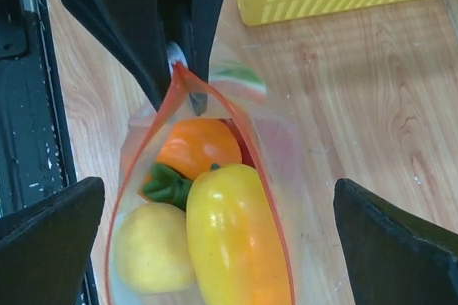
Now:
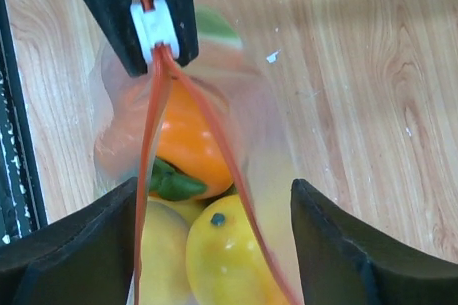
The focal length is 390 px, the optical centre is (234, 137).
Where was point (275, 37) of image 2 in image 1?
[287, 103]
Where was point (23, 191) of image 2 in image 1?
hidden
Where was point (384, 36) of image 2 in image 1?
[386, 95]
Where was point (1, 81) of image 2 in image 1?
[57, 153]
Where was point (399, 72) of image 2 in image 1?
[403, 126]
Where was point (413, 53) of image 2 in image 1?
[415, 108]
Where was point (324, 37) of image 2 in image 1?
[331, 100]
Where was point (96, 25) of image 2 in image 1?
[134, 102]
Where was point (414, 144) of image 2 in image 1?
[424, 192]
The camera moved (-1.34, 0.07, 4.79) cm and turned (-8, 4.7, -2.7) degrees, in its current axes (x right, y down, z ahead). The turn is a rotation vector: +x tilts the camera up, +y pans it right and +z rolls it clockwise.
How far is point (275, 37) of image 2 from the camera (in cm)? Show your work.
In image 1: (287, 103)
Lens distortion: small
Without the rotation = (287, 103) rotated by (8, -4.7, 2.7) degrees = (258, 49)
Shift in x = 258 − 275 = -17 px
Pixels from centre = 258 − 234 = 24 px
Depth = (focal length × move right − pixels from centre × move ahead) ÷ shift = (390 × (-1.34) − 24 × 4.79) ÷ (-17) = (-522.6 − 114.96) ÷ (-17) = -637.56 ÷ (-17) = 37.5 cm
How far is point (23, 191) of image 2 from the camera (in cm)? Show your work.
In image 1: hidden, so can't triangulate
Depth ≈ 32.2 cm
